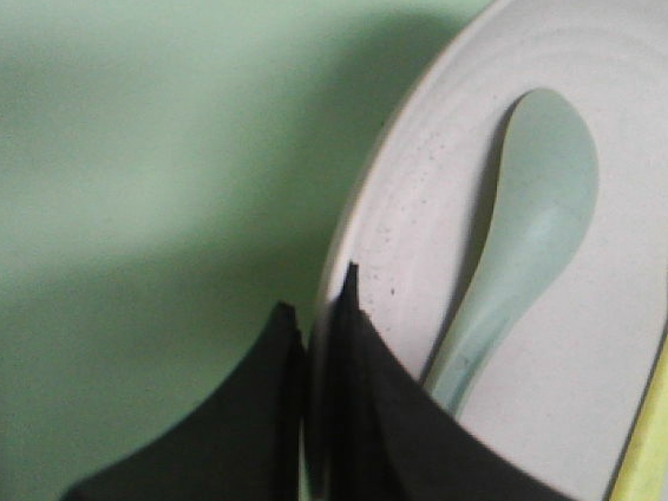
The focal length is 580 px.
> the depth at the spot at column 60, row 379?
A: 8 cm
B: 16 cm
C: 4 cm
B
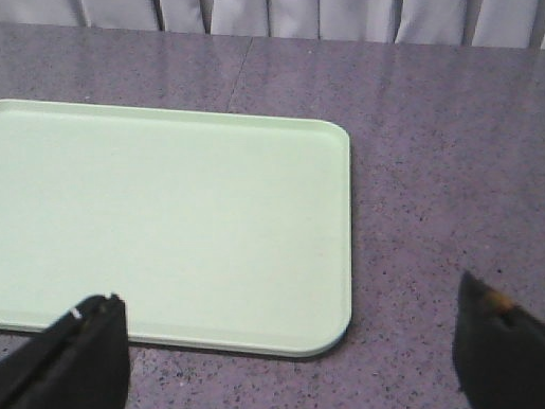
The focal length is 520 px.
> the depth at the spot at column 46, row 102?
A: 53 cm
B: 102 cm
A
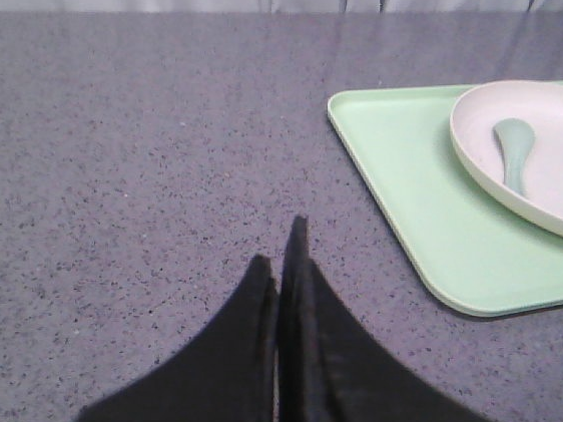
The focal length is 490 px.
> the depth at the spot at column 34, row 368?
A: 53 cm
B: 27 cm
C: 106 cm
B
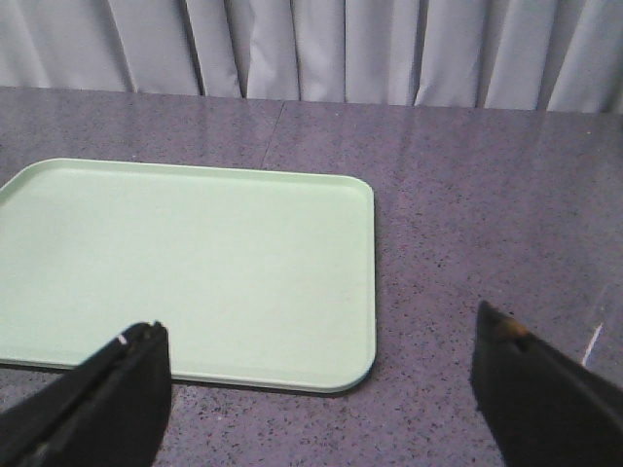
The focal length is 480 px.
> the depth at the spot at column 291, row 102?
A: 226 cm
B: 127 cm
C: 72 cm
C
